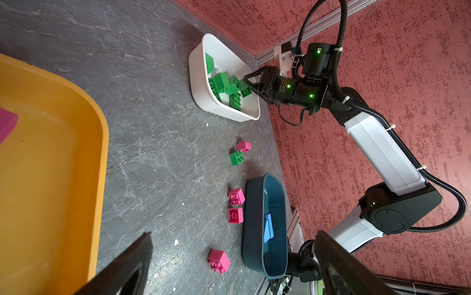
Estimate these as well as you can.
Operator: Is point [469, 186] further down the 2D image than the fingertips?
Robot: No.
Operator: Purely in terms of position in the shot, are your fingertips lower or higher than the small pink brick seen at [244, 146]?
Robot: The fingertips are lower in the shot.
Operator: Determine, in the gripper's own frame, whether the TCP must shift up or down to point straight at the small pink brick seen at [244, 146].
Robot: For pointing at the small pink brick seen at [244, 146], the required vertical shift in the tool frame is down.
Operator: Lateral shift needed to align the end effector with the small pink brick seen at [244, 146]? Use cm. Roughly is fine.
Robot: The off-center distance of the small pink brick seen at [244, 146] from the gripper centerline is 4cm to the right.
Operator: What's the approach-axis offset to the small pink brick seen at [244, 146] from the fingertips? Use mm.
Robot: Along the tool axis, the small pink brick seen at [244, 146] sits beyond the tool tip by 372mm.
